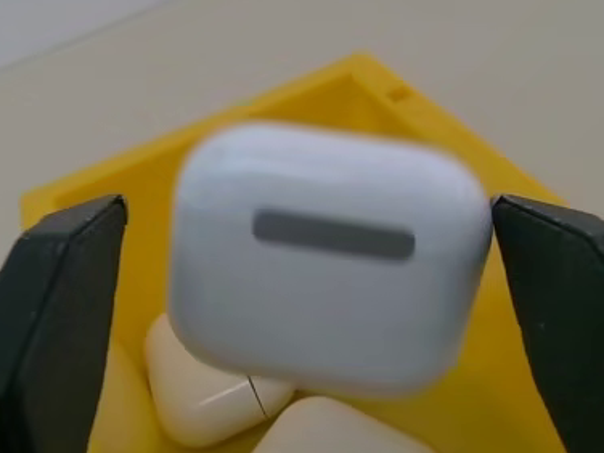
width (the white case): 4.6 cm
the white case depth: 9.2 cm
